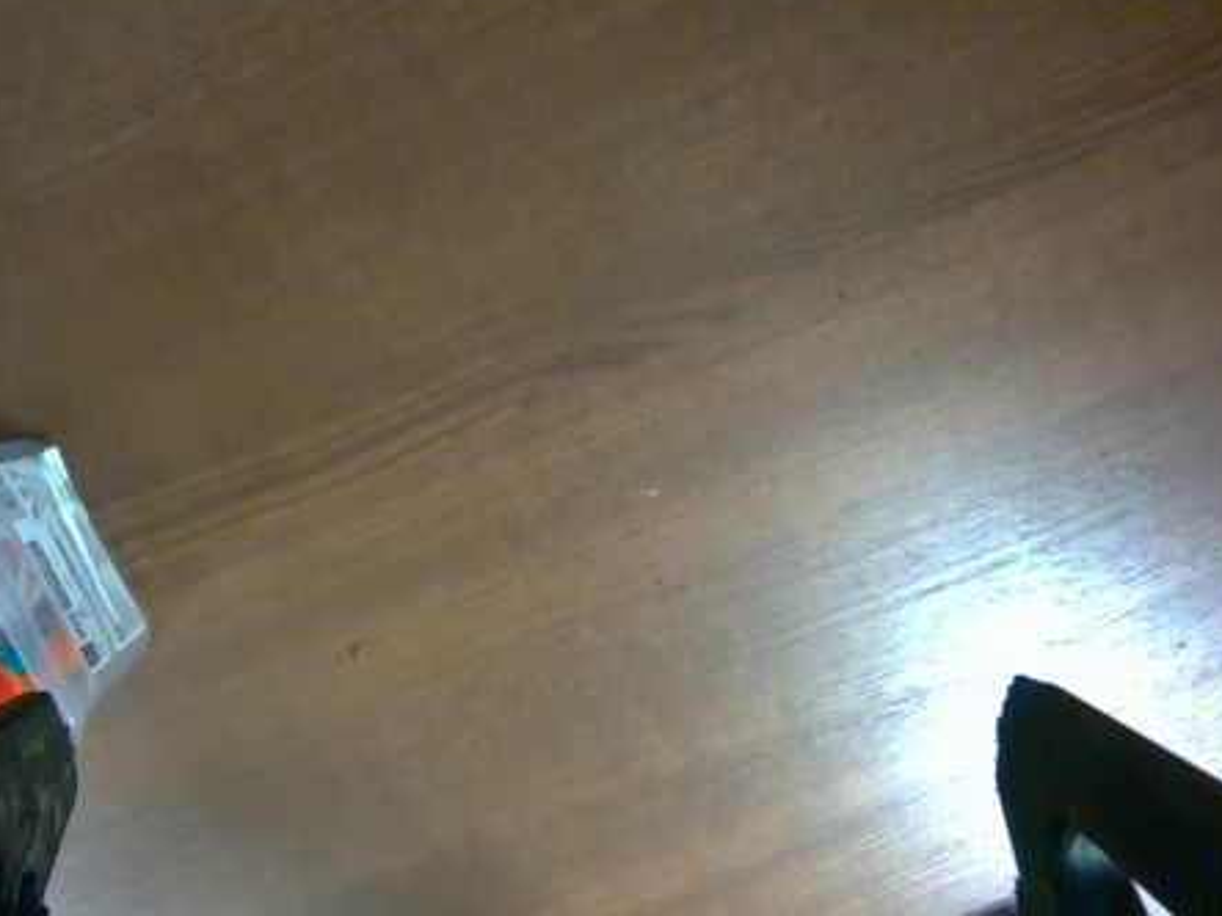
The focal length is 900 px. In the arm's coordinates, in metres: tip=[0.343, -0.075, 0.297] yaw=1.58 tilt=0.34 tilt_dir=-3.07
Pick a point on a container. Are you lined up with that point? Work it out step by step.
Container: at (39, 544)
Going straight down, the gripper lands at: (518, 432)
Gap right in the image ≈ -0.189 m
Gap up in the image ≈ -0.041 m
Image right, in the arm's axes = (cos(yaw), sin(yaw)) = (cos(1.58), sin(1.58)) = (-0.009, 1.000)
Image up, in the arm's axes = (-sin(yaw), cos(yaw)) = (-1.000, -0.009)
Move = gap right · image right + gap up · image up = -0.189 · (-0.009, 1.000) + (-0.041) · (-1.000, -0.009) = (0.043, -0.189) m
Goal = tip + move = (0.343, -0.075) + (0.043, -0.189) = (0.386, -0.264) m
Distance to move = √(0.043² + (-0.189)²) = 0.194 m
Lined up (within 0.02 m)? 0.194 ≥ 0.02, so no
